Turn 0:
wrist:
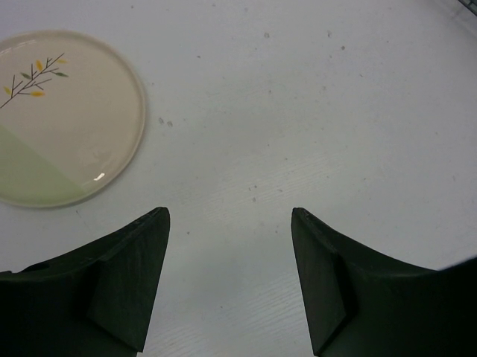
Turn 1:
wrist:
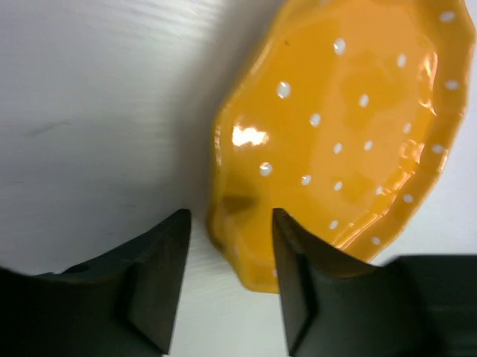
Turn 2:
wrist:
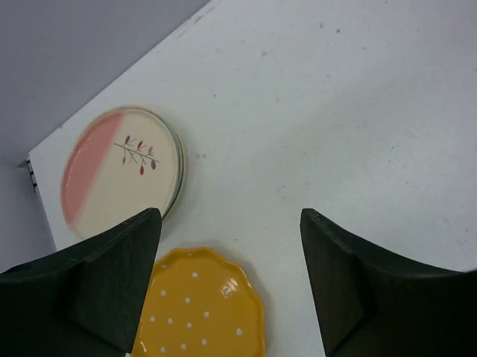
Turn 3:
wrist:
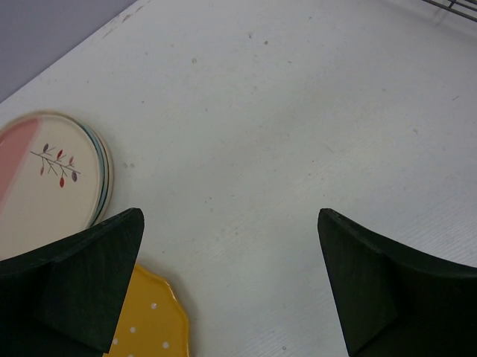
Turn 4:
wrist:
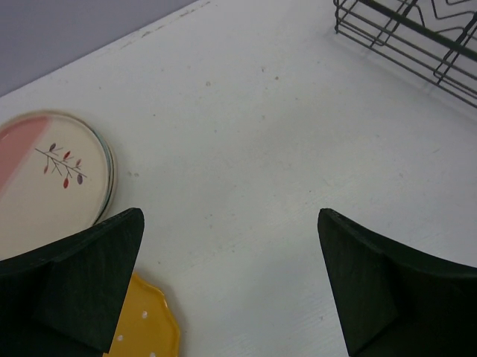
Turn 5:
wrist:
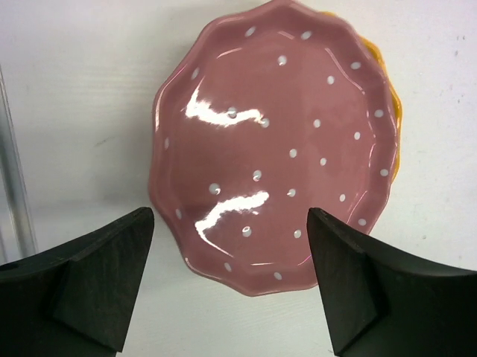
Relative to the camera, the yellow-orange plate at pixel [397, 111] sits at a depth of 23.2 cm.
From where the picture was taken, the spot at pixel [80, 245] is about 9.4 cm away.
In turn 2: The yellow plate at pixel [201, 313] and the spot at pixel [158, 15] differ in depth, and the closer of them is the yellow plate at pixel [201, 313].
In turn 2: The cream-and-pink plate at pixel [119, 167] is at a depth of 43.0 cm.
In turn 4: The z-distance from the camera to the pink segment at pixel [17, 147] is 40.7 cm.
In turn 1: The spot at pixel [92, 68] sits 10.7 cm from the camera.
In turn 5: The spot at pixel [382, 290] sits 7.2 cm from the camera.
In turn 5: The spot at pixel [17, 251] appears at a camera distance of 20.2 cm.
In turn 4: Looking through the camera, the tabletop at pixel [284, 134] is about 42.7 cm away.
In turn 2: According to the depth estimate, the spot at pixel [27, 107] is 49.6 cm from the camera.
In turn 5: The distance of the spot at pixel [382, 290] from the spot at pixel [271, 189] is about 13.9 cm.
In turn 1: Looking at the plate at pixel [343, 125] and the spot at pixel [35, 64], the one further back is the plate at pixel [343, 125].
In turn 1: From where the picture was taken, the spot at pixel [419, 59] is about 17.4 cm away.
